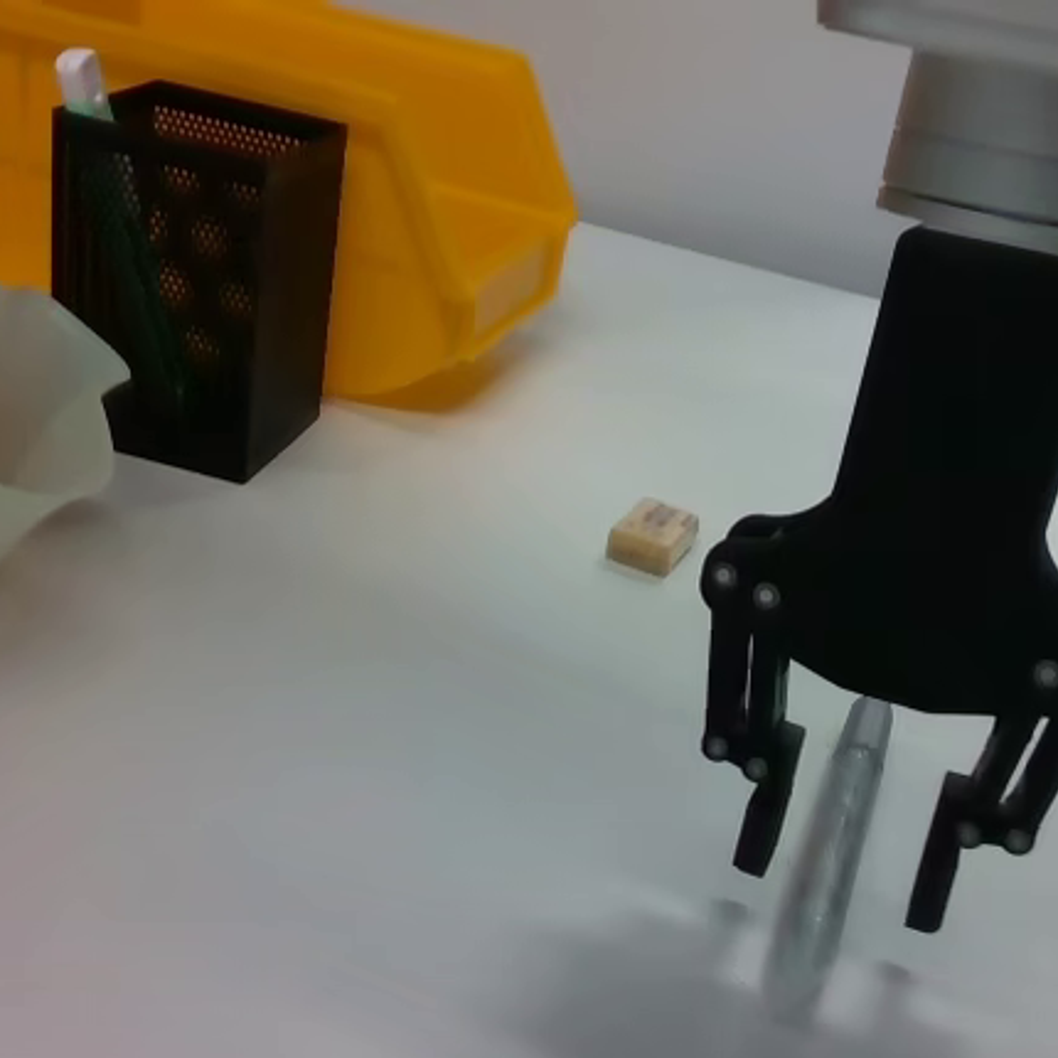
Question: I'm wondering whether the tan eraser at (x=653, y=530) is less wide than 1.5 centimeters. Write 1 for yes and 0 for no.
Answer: 0

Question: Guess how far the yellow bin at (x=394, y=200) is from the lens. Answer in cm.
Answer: 52.6 centimeters.

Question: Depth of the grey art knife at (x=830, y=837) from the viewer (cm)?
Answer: 37.7 centimeters.

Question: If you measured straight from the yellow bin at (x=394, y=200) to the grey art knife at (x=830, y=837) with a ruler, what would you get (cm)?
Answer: 28.0 centimeters.

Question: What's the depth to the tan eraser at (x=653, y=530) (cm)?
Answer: 50.0 centimeters.

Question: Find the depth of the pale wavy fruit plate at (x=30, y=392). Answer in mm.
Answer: 448 millimeters.

